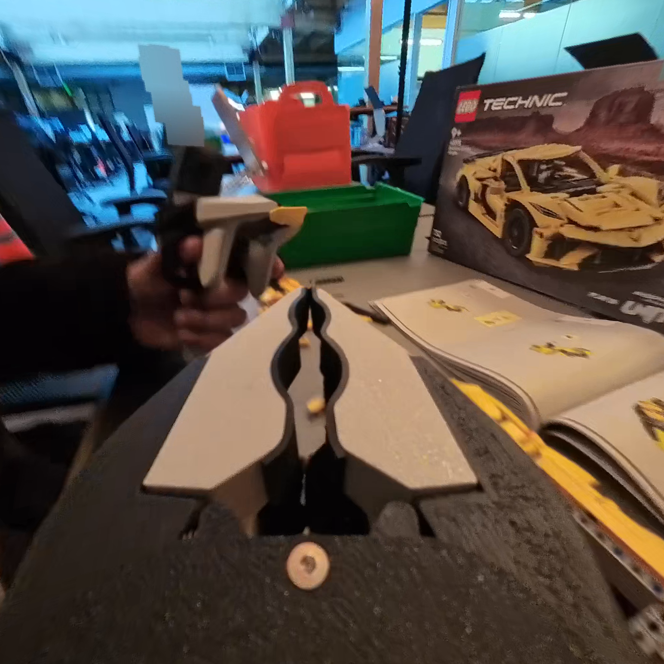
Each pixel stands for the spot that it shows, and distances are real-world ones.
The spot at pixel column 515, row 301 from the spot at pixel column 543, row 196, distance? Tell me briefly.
About 144 millimeters, straight-line.
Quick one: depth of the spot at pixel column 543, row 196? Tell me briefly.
Looks like 473 millimeters.
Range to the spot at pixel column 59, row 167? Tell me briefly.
That's 3518 millimeters.
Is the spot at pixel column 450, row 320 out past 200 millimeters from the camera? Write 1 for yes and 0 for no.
1
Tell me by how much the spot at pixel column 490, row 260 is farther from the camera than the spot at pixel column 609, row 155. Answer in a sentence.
The spot at pixel column 490, row 260 is farther by 158 millimeters.
